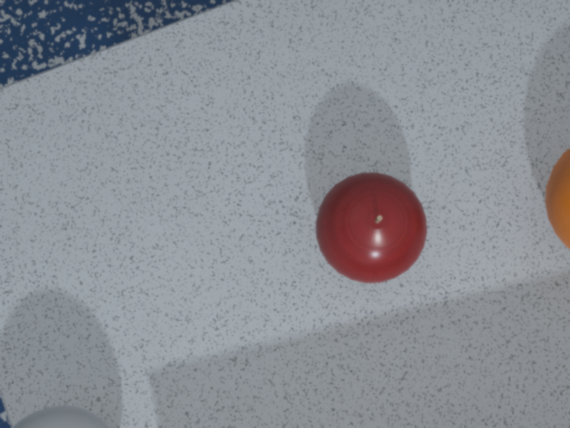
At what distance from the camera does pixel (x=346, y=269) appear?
37.8 centimetres.

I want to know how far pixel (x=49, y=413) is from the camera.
36.2 centimetres.

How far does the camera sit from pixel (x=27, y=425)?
35.5 centimetres.

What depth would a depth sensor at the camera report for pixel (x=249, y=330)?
41.3 centimetres.

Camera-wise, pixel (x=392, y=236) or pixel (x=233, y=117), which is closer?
Pixel (x=392, y=236).

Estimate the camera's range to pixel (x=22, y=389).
40.8 centimetres.

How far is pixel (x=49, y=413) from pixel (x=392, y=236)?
19.8 centimetres.

